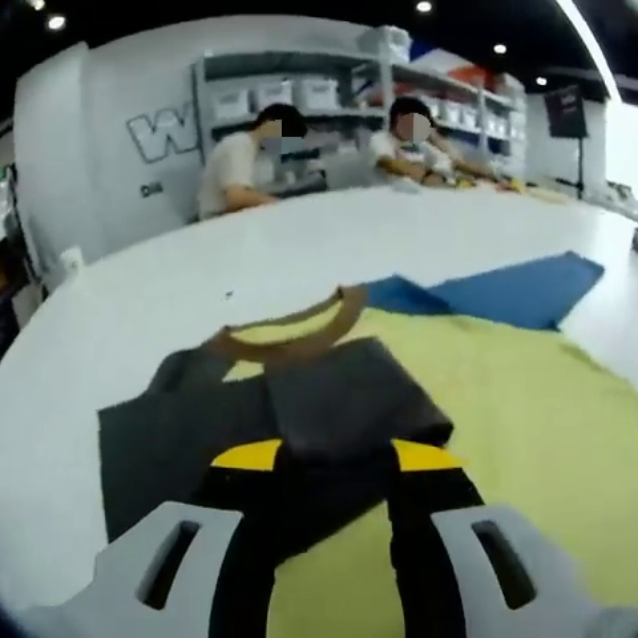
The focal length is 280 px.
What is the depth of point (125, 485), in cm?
10.7
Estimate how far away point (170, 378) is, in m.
0.18
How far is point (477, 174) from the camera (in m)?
1.27
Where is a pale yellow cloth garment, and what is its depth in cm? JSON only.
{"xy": [557, 439], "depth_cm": 11.9}
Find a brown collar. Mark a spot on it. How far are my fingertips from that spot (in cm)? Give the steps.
Where the fingertips would meet: at (328, 428), depth ≈ 12.4 cm
Brown collar: at (306, 346), depth ≈ 21.4 cm
Forward = object depth - fingertip depth = 21.4 - 12.4 = 9.0 cm
Right of the fingertips ≈ -1.9 cm
Down from the fingertips ≈ -3.0 cm
Total distance = √(forward² + right² + down²) = √(9.0² + (-1.9)² + (-3.0)²) = 9.7 cm
